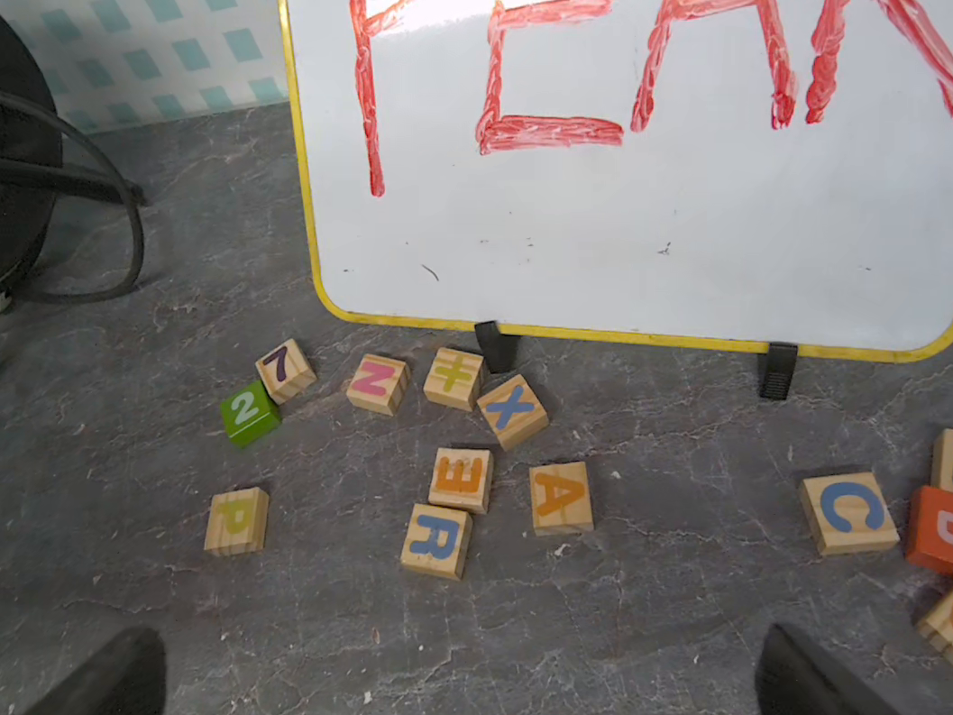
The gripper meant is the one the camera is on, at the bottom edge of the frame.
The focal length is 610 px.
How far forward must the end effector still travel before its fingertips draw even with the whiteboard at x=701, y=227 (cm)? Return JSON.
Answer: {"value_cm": 23.5}
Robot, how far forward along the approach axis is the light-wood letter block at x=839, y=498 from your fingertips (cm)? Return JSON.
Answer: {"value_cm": 15.4}
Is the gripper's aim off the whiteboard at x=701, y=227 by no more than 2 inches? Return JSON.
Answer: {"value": false}
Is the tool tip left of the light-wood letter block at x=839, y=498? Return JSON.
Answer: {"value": true}
